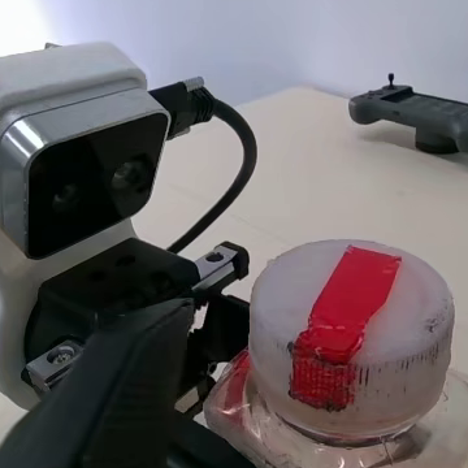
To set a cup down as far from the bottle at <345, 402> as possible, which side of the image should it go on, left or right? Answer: left
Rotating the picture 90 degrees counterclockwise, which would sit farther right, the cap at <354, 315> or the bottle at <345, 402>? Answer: the bottle
